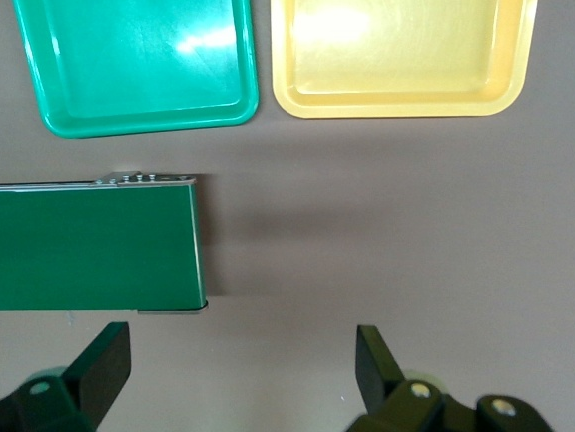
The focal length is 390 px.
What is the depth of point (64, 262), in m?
0.440
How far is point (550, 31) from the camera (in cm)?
41.0
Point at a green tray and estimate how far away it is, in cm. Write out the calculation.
Location: (137, 37)
Edges: (25, 46), (250, 27)
Size in the image = √((250 − 25)² + (46 − 27)²) = 226 px
Real size ≈ 25.1 cm
Distance = focal length × real size / size in the image = 390 × 25.1 / 226 = 43.3 cm
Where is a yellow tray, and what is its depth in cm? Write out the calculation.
Location: (383, 34)
Edges: (272, 35), (531, 35)
Size in the image = 531 − 272 = 259 px
Real size ≈ 26.8 cm
Distance = focal length × real size / size in the image = 390 × 26.8 / 259 = 40.4 cm
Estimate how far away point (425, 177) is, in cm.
46.3
